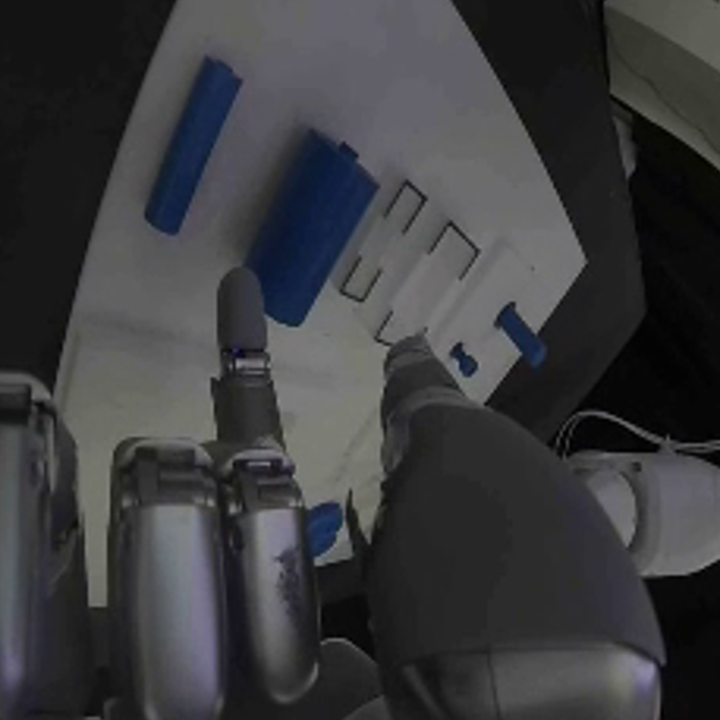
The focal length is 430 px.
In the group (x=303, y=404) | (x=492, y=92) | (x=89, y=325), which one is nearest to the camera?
(x=89, y=325)

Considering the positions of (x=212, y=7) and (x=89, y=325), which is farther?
(x=89, y=325)

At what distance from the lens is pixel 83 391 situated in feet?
0.497

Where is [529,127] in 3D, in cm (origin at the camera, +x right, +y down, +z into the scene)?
(10.6, -11.6, 24.0)

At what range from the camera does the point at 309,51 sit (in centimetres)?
14.7

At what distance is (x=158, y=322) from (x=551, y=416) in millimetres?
610

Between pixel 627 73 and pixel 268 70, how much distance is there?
169.7 centimetres

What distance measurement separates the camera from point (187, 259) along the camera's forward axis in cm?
16.5

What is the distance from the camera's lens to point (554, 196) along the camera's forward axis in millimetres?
294

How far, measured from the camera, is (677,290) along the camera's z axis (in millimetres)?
1161

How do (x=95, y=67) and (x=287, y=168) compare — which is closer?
(x=95, y=67)

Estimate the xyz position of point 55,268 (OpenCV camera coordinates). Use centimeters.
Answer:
(-11.6, -3.0, 13.5)

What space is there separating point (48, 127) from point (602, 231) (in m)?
0.434

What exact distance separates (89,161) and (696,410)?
151.0 cm

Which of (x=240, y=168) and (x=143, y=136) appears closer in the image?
(x=143, y=136)

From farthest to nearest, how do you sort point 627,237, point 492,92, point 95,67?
point 627,237
point 492,92
point 95,67

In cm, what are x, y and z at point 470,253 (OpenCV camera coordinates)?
(6.4, -5.0, 23.9)

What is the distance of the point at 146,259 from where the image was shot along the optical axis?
0.154 m

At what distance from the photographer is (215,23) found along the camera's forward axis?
0.122 m

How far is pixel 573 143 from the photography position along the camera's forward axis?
0.275m

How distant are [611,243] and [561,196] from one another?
160 millimetres

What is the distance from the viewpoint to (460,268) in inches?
9.58

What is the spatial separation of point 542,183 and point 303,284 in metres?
0.200
